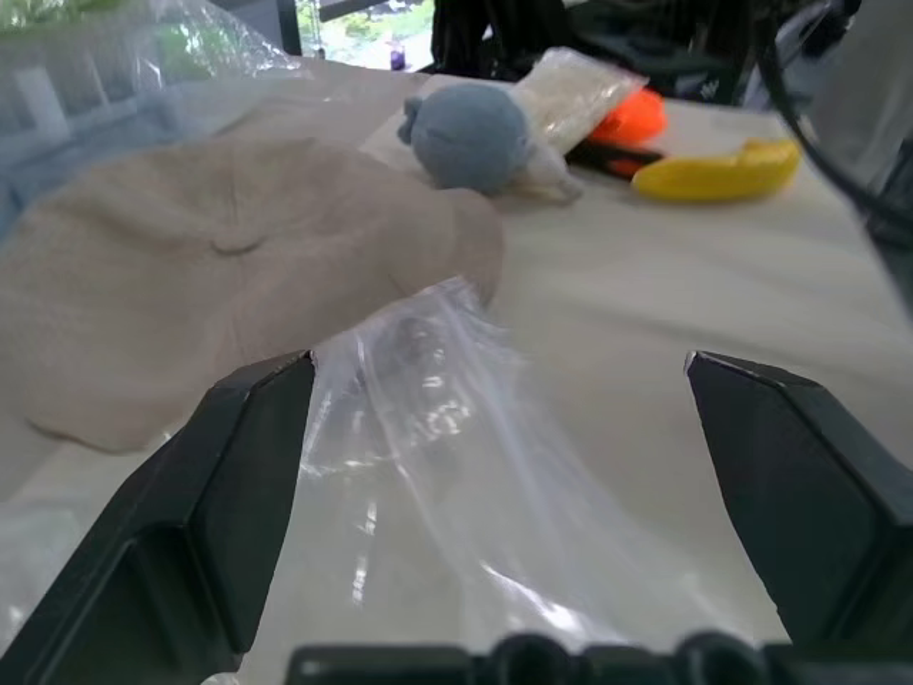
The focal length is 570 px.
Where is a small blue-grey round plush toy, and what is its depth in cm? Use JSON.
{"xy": [467, 132], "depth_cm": 36.9}
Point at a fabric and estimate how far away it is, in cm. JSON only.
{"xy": [181, 264], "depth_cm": 26.8}
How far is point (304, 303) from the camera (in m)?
0.24
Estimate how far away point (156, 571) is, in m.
0.06
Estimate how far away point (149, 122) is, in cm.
39.3
